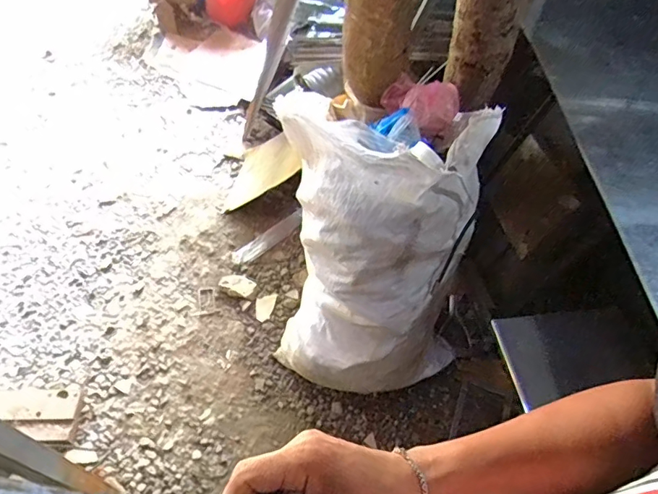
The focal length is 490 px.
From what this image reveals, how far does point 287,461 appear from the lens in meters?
0.30

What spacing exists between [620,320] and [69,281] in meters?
1.66

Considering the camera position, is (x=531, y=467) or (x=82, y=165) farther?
(x=82, y=165)

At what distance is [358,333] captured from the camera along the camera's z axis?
48.23 inches

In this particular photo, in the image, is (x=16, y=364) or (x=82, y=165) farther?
(x=82, y=165)

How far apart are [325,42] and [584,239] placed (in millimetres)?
1083

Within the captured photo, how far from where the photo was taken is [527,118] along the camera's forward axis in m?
1.49

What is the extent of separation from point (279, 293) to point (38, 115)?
1.40m

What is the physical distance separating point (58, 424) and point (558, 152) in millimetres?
1651

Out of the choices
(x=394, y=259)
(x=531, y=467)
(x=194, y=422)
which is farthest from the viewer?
(x=194, y=422)

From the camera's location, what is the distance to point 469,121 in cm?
98.6

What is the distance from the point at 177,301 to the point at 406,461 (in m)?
1.46

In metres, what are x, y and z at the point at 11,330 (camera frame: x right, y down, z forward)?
(-1.001, 0.267, 1.574)

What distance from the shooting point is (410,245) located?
1048 mm

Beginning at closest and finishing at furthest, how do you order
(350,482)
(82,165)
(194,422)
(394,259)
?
1. (350,482)
2. (394,259)
3. (194,422)
4. (82,165)

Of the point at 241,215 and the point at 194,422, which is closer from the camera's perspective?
the point at 194,422

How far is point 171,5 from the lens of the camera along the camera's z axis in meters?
2.48

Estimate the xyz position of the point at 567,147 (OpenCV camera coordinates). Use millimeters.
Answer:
(719, -300, 1477)

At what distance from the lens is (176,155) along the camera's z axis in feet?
6.89

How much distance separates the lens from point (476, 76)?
48.61 inches

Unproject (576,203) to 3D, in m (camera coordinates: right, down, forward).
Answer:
(0.709, -0.123, 1.394)

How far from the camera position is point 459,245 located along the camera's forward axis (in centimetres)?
119.3

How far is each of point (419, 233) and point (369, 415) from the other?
69.9 cm
